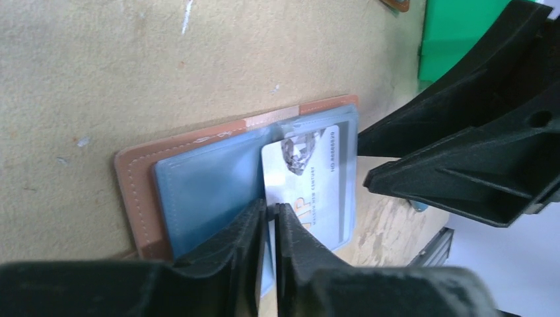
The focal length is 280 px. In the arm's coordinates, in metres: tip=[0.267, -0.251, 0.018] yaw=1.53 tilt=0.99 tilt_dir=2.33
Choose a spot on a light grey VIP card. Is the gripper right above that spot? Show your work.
Light grey VIP card: at (302, 158)
Where the gripper would land: (269, 207)
Error right in the image ≈ 0.020 m
Error up in the image ≈ 0.024 m
Image right, in the arm's axes = (cos(yaw), sin(yaw)) = (cos(1.53), sin(1.53)) = (0.041, 0.999)
Image up, in the arm's axes = (-sin(yaw), cos(yaw)) = (-0.999, 0.041)
Move = error right × image right + error up × image up = 0.020 × (0.041, 0.999) + 0.024 × (-0.999, 0.041) = (-0.023, 0.021) m
Target = tip + move = (0.267, -0.251) + (-0.023, 0.021) = (0.244, -0.230) m
Length of the move = √((-0.023)² + 0.021²) = 0.031 m
Lined up (within 0.02 m)? 0.031 ≥ 0.02, so no
